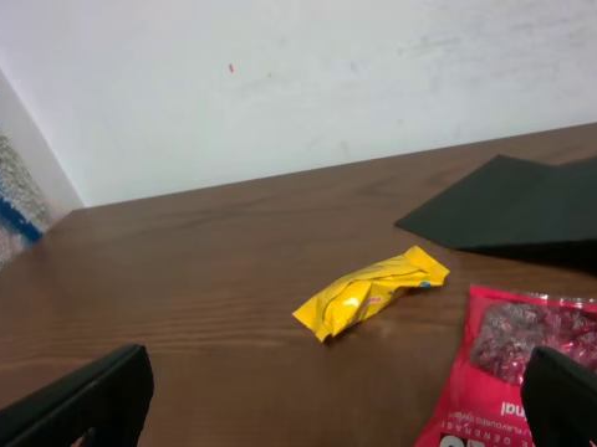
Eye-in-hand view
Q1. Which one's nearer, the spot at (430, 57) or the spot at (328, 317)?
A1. The spot at (328, 317) is nearer the lens.

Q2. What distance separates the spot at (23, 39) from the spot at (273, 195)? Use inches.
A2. Looks like 16.7 inches.

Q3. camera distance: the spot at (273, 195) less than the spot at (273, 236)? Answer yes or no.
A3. No.

